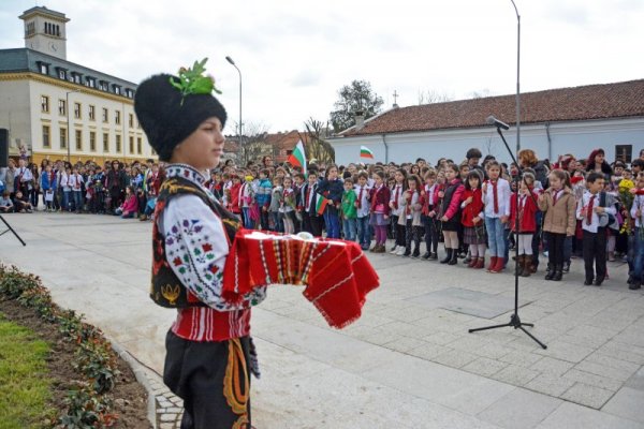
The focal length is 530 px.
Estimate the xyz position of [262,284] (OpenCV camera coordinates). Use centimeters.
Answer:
(-23, 27, 206)

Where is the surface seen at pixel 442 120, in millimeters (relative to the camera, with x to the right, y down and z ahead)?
(9312, -7243, 40875)

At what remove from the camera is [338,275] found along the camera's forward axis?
2.01m

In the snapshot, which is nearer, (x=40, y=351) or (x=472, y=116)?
(x=40, y=351)

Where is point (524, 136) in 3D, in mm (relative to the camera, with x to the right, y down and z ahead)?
(13754, -5290, 36031)

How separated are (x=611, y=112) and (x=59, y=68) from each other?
59506mm

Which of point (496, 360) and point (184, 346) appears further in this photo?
point (496, 360)

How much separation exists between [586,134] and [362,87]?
31.0 meters

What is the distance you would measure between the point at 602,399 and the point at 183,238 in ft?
12.6

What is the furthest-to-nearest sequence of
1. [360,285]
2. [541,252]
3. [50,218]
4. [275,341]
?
[50,218] > [541,252] > [275,341] > [360,285]

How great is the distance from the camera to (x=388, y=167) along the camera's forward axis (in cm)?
1541

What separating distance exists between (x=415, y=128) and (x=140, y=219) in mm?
26990

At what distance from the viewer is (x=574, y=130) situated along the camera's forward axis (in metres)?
33.9

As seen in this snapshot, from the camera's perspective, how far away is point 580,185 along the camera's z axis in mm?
10195

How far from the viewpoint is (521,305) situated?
736 centimetres

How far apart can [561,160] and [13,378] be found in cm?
1218

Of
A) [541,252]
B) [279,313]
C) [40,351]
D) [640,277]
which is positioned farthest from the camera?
[541,252]

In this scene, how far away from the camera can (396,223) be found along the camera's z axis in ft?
41.3

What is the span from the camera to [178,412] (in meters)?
4.12

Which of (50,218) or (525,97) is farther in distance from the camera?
(525,97)

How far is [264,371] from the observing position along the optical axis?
489cm

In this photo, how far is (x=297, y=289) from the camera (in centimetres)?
837

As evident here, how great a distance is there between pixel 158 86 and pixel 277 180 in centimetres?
1265
